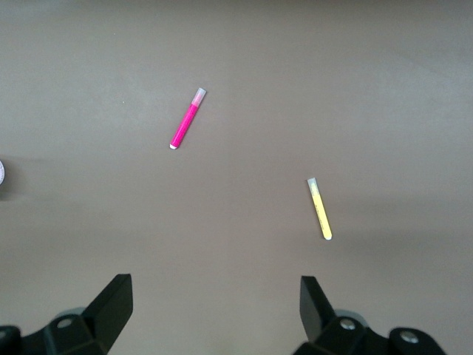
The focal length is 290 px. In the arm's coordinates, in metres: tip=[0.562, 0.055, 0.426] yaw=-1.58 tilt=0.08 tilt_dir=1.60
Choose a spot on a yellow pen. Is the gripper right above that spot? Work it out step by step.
Yellow pen: at (312, 184)
Where the gripper would land: (248, 182)
Error right in the picture ≈ 0.130 m
Error up in the picture ≈ -0.004 m
Picture right, in the arm's axes = (cos(yaw), sin(yaw)) = (cos(-1.58), sin(-1.58)) = (-0.009, -1.000)
Picture up, in the arm's axes = (-sin(yaw), cos(yaw)) = (1.000, -0.009)
Move = error right × picture right + error up × picture up = 0.130 × (-0.009, -1.000) + (-0.004) × (1.000, -0.009) = (-0.005, -0.130) m
New position = tip + move = (0.562, 0.055) + (-0.005, -0.130) = (0.557, -0.075) m
Length of the move = √((-0.005)² + (-0.130)²) = 0.130 m
Lined up (within 0.02 m)? 0.130 ≥ 0.02, so no
